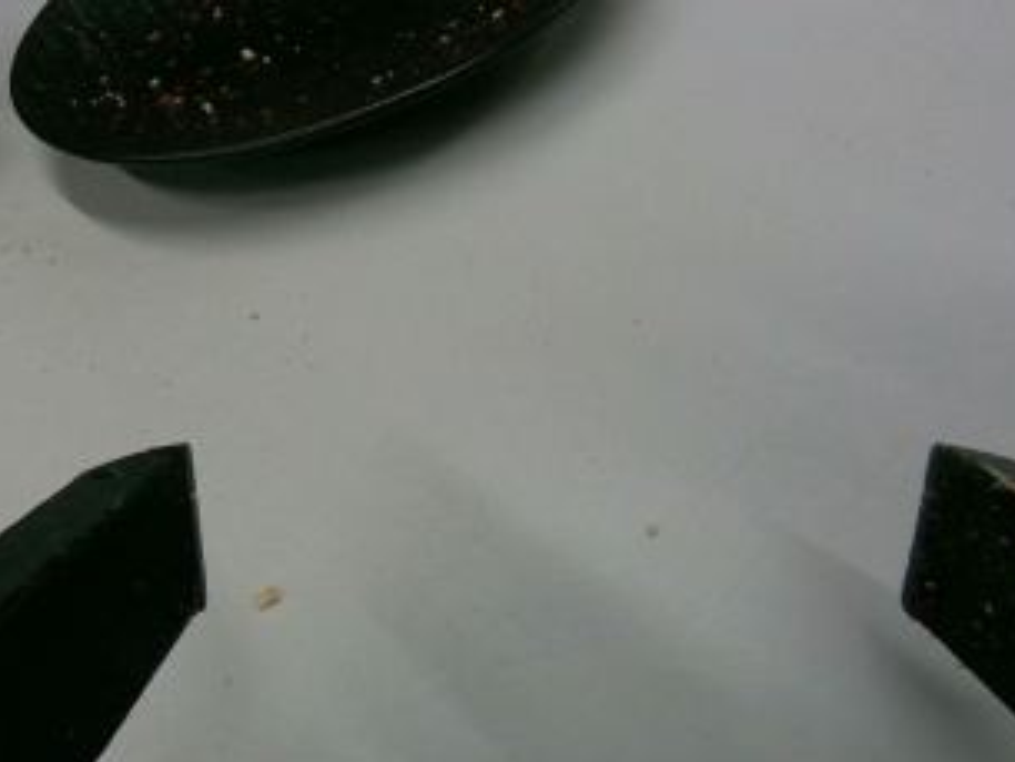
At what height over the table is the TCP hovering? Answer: 2.1 cm
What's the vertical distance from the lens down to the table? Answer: 11.5 cm
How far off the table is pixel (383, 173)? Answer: 0.0 cm
